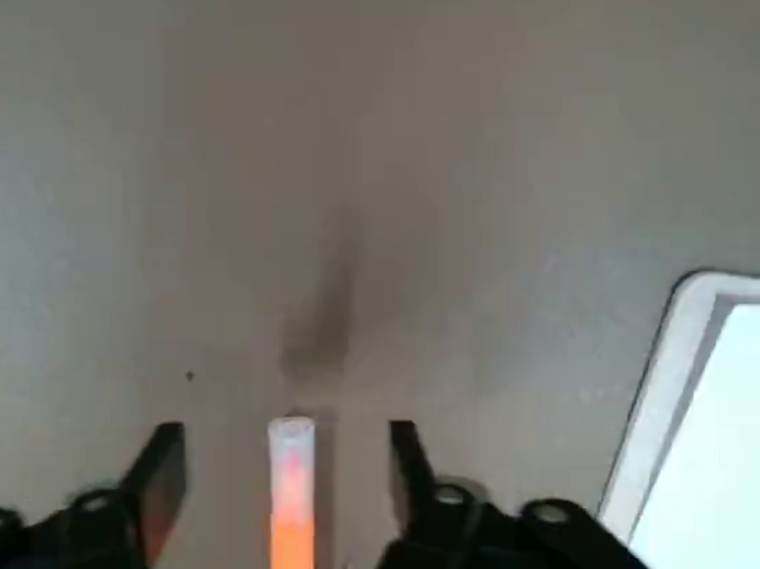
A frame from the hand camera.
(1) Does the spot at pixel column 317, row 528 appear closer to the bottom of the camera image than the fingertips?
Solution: yes
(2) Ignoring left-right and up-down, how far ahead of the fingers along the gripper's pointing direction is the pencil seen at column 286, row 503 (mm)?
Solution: 25 millimetres
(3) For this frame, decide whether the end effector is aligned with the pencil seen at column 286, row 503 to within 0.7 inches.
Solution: no
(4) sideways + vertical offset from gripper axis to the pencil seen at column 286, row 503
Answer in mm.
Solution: left 3 millimetres; down 36 millimetres
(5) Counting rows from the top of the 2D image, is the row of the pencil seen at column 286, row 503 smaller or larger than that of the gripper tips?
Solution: larger
